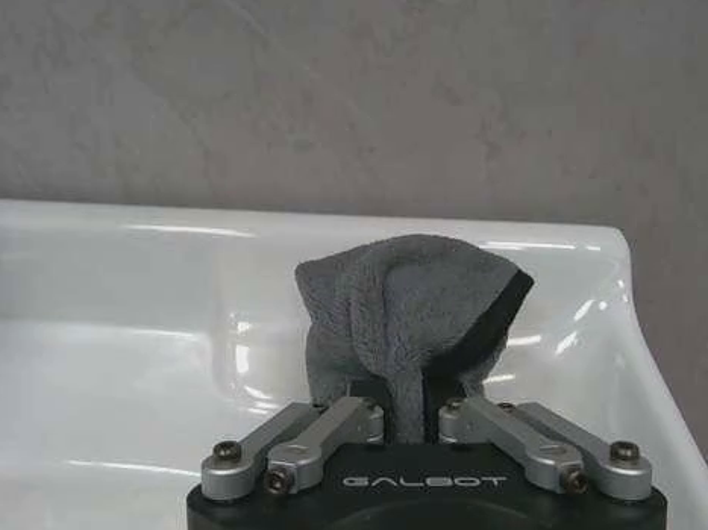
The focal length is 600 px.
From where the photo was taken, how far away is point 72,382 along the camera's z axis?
1.038 feet

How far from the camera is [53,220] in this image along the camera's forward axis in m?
0.324

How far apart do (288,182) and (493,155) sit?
4.41 inches

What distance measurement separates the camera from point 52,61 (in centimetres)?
29.5

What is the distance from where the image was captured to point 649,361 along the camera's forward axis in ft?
0.880

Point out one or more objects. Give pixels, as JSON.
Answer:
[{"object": "towel", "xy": [407, 300]}]

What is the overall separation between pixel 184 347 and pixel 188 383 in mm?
27

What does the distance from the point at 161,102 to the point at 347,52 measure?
9.9 cm

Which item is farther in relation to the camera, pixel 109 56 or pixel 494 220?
pixel 494 220

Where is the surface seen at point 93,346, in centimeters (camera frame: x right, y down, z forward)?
(-14.7, 4.6, 33.8)

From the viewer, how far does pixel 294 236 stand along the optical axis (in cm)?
31.9

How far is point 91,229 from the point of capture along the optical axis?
321 mm

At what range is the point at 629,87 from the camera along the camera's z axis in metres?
0.290

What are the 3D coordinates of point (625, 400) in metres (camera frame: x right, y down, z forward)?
(0.123, 0.062, 0.264)

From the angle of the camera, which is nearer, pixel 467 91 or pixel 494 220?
pixel 467 91

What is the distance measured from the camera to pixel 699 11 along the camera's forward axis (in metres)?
0.269

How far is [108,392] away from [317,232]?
0.137 meters
